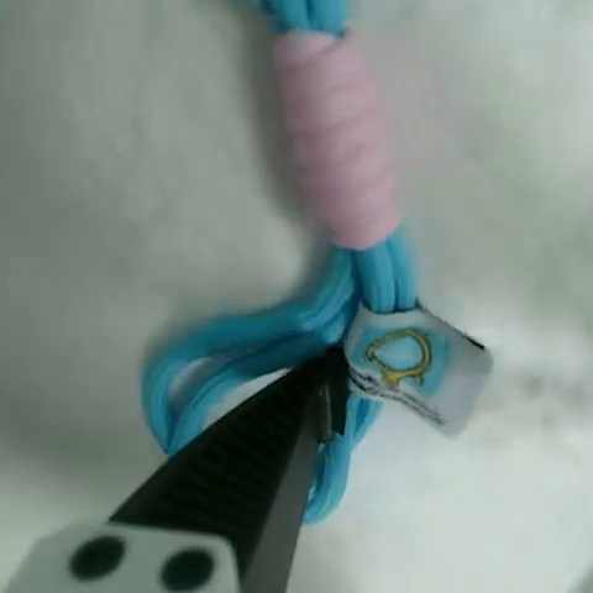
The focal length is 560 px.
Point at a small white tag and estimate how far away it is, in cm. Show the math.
Position in the image: (408, 357)
Edge pixels: (348, 333), (479, 391)
Size in pixels = √((479 - 348)² + (391 - 333)²) = 143 px
Real size ≈ 3.6 cm
Distance from the camera = focal length · real size / size in pixels = 560 · 3.6 / 143 = 14.1 cm
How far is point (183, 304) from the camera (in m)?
0.150
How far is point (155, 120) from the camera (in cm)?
12.8
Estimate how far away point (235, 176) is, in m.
0.133
